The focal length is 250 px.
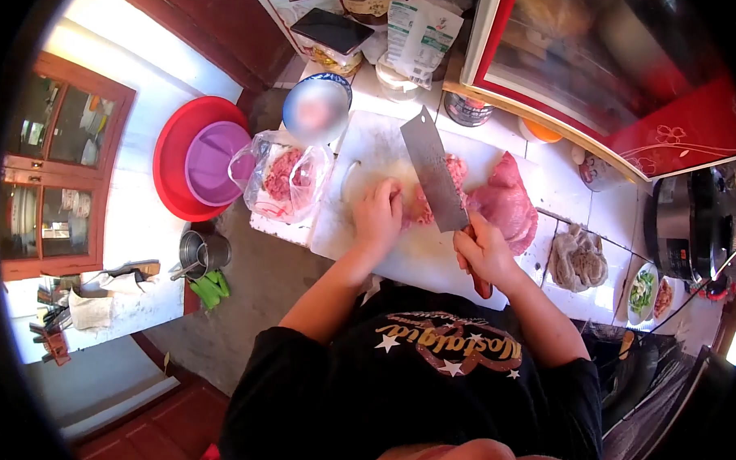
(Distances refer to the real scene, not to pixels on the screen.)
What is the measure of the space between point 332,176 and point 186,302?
1.840 m

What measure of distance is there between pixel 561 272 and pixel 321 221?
513mm

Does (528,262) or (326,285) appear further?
(528,262)

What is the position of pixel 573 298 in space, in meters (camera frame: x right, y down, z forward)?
(0.457, 0.158, 0.401)

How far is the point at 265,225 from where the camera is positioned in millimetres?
515

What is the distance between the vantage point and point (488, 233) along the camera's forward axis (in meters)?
0.305

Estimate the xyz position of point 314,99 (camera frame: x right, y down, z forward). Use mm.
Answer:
(-113, -269, 456)

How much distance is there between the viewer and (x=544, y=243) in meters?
0.418

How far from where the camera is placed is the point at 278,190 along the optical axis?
0.477m

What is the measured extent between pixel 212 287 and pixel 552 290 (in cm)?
179.9

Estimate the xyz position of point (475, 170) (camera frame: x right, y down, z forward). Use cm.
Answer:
(20.0, -11.2, 42.7)

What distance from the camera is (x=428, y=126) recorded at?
1.065ft

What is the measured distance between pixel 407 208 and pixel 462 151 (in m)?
0.157

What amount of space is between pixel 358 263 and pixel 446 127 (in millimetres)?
315

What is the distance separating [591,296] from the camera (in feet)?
1.294

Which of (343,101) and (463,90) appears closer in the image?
(463,90)

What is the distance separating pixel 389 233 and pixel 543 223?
32.6 cm

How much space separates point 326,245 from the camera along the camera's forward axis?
0.468 metres

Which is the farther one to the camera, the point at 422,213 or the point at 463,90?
the point at 422,213

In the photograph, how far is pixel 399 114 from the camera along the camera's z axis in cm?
45.4

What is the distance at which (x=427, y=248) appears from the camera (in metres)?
0.433
